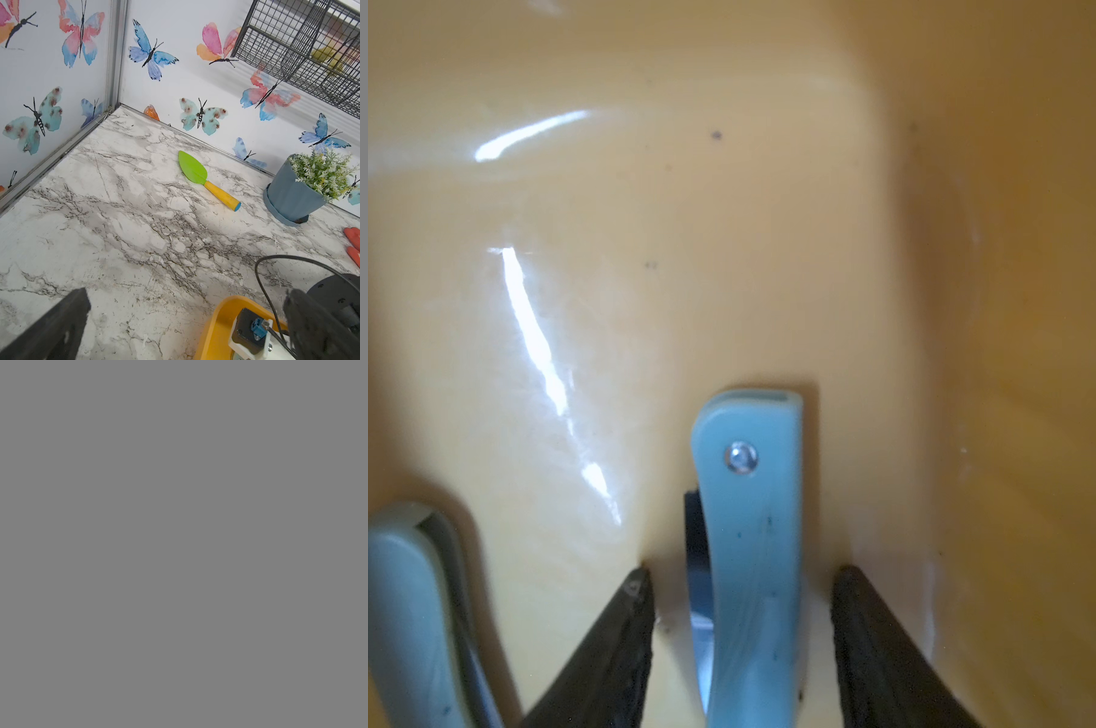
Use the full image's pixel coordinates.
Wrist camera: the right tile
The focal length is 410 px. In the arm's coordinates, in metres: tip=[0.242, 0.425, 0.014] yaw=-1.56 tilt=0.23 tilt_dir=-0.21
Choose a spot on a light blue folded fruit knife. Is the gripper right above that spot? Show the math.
Light blue folded fruit knife: at (752, 536)
Going straight down, the gripper lands at: (737, 594)
Error right in the picture ~ 0.002 m
Error up in the picture ~ 0.022 m
Picture right, in the arm's axes = (cos(yaw), sin(yaw)) = (cos(-1.56), sin(-1.56)) = (0.011, -1.000)
Picture up, in the arm's axes = (-sin(yaw), cos(yaw)) = (1.000, 0.011)
Move = error right * picture right + error up * picture up = 0.002 * (0.011, -1.000) + 0.022 * (1.000, 0.011) = (0.022, -0.002) m
New position = tip + move = (0.242, 0.425) + (0.022, -0.002) = (0.264, 0.423) m
Distance to move = sqrt(0.022**2 + (-0.002)**2) = 0.022 m
Lined up (within 0.02 m)? 0.022 >= 0.02, so no
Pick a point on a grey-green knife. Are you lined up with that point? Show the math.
Grey-green knife: at (395, 617)
Going straight down, the gripper lands at: (737, 594)
Error right in the picture ~ -0.075 m
Error up in the picture ~ 0.001 m
Picture right, in the arm's axes = (cos(yaw), sin(yaw)) = (cos(-1.56), sin(-1.56)) = (0.011, -1.000)
Picture up, in the arm's axes = (-sin(yaw), cos(yaw)) = (1.000, 0.011)
Move = error right * picture right + error up * picture up = -0.075 * (0.011, -1.000) + 0.001 * (1.000, 0.011) = (0.000, 0.075) m
New position = tip + move = (0.242, 0.425) + (0.000, 0.075) = (0.242, 0.500) m
Distance to move = sqrt(0.000**2 + 0.075**2) = 0.075 m
Lined up (within 0.02 m)? 0.075 >= 0.02, so no
